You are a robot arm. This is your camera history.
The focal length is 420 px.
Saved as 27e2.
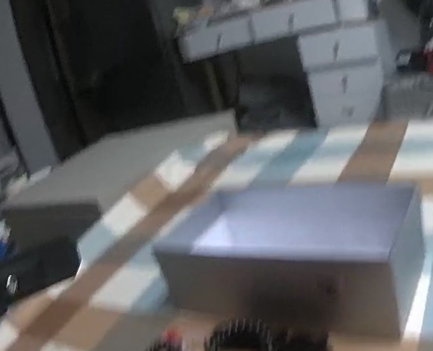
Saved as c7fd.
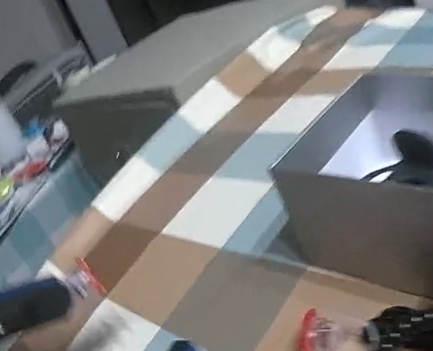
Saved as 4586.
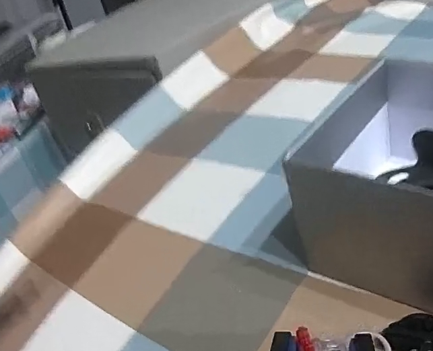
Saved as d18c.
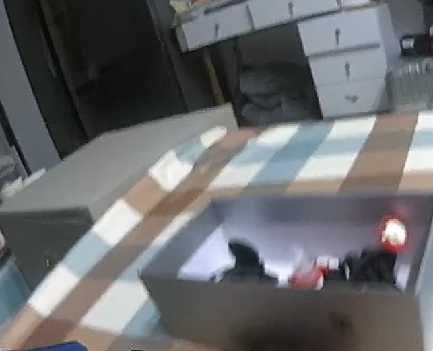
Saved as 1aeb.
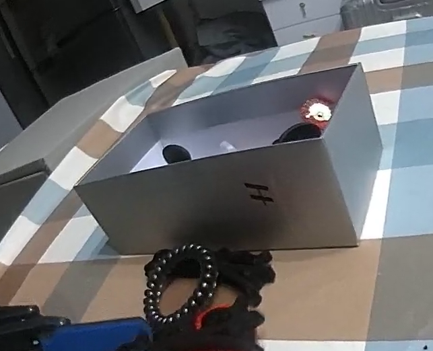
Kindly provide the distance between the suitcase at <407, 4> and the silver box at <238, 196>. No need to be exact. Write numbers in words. one hundred thirty-five centimetres
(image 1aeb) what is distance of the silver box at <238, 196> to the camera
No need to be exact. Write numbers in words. twenty-one centimetres
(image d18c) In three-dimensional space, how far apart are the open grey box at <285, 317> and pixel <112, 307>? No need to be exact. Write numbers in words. twenty-one centimetres
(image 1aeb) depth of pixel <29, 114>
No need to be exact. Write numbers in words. two hundred seventy-five centimetres
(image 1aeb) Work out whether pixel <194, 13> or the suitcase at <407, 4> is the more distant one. pixel <194, 13>
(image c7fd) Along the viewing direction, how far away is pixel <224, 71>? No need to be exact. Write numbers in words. forty-six centimetres
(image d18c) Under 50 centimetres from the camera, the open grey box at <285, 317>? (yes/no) yes
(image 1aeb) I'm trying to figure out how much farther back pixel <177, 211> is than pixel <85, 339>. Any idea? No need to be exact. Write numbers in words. five centimetres
